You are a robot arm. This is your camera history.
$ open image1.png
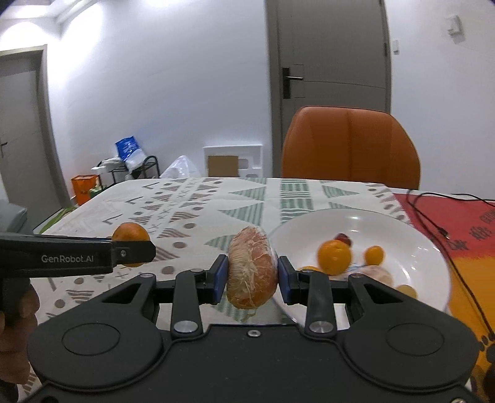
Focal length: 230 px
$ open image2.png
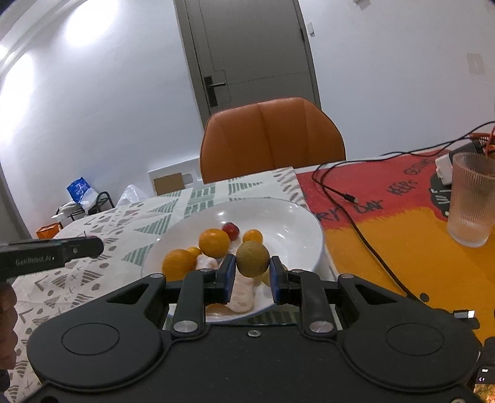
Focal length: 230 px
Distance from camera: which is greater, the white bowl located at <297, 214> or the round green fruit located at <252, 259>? The white bowl is further.
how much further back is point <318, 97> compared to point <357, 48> Roughly 73.5 cm.
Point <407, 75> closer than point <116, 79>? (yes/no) Yes
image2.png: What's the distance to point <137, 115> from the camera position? Roughly 152.3 cm.
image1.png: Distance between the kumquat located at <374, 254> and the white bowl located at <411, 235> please Around 6.2 cm.
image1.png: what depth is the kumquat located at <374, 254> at Somewhere near 23.2 cm.
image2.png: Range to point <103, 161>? The camera is 164.6 cm from point <103, 161>.
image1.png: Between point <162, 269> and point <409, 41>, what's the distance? It comes to 160.1 cm.
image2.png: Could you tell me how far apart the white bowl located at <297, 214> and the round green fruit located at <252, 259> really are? Straight line: 15.7 cm.
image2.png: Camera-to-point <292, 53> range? Looks like 140.8 cm.
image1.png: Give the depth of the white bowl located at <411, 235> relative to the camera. 23.7 cm.
